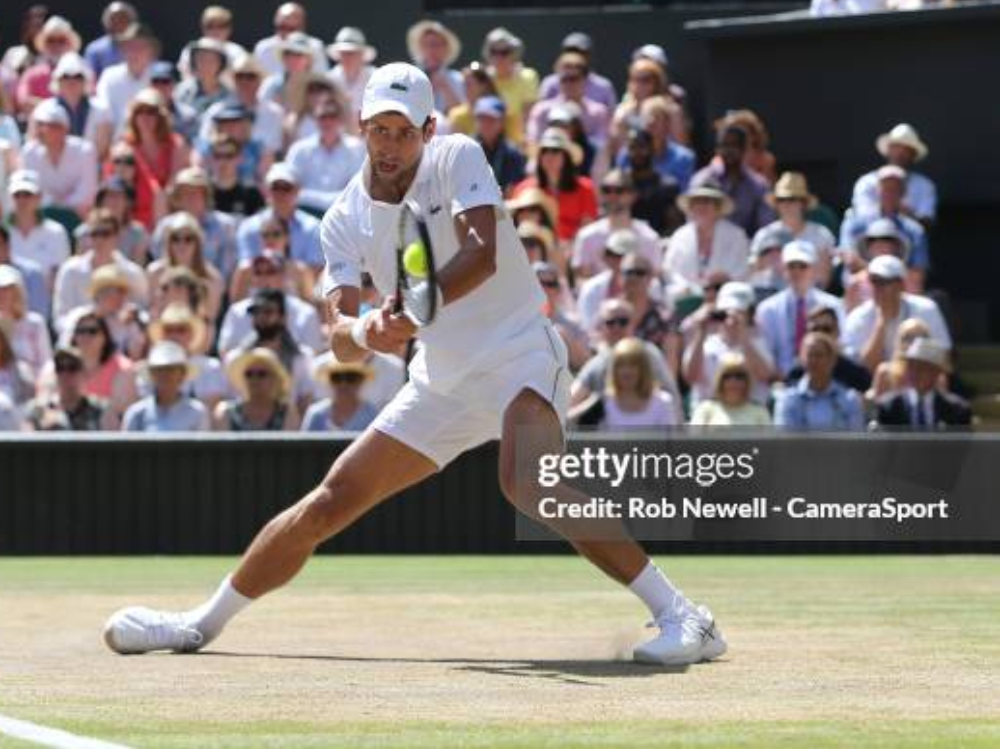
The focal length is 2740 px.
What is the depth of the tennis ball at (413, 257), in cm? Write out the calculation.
Edge pixels: (416, 241), (416, 277)
True span ≈ 10.9 cm
Apparent span = 277 − 241 = 36 px
Depth = focal length × true span ÷ apparent span = 2740 × 10.9 ÷ 36 = 829.6 cm
